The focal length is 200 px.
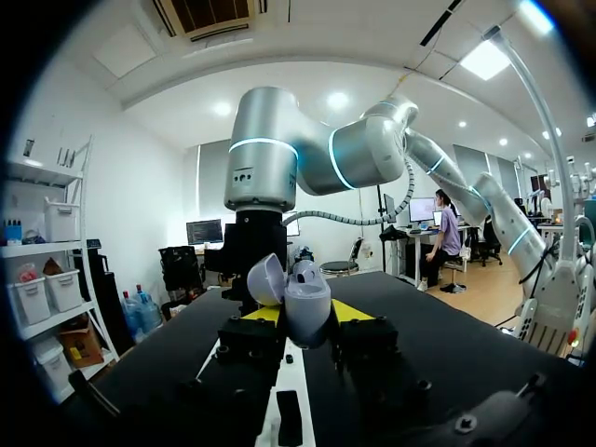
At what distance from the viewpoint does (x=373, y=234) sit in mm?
3050

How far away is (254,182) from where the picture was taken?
20.9cm

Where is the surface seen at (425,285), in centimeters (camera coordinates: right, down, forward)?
(144.6, 71.4, 202.2)

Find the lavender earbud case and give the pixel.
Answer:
[307, 303]

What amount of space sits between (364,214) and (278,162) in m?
2.983

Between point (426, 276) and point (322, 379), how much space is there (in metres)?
2.418

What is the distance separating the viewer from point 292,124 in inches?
9.25

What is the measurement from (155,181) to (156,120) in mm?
847

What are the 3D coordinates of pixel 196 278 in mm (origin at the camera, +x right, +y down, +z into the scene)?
(-1228, 575, 1887)

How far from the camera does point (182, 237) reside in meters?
2.737

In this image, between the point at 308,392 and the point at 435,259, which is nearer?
the point at 308,392

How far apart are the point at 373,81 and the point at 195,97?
2013 millimetres

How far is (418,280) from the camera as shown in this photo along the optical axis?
2130 mm

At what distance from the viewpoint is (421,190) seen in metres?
3.005

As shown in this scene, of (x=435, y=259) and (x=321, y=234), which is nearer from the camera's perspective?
(x=435, y=259)

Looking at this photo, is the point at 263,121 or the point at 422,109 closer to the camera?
the point at 263,121

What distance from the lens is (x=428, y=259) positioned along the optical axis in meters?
1.884

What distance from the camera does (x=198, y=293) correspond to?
6.301 feet
